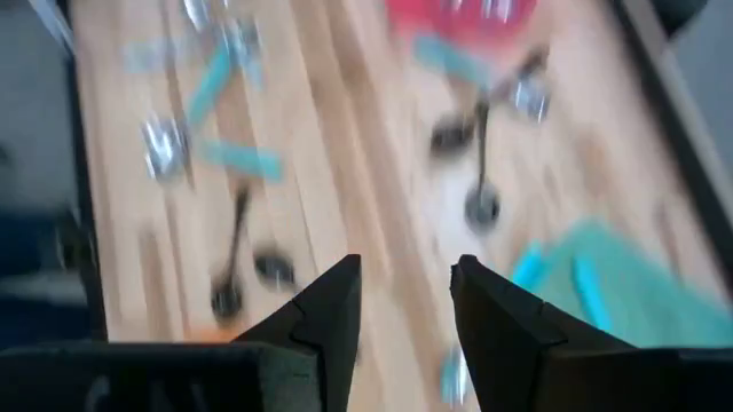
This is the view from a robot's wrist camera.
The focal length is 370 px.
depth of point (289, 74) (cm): 50.1
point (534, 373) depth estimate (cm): 6.0
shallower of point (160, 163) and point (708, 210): point (708, 210)
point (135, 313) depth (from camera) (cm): 45.8
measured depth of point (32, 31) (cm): 58.7
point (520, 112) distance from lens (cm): 46.5
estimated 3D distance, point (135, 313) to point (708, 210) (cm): 68.9
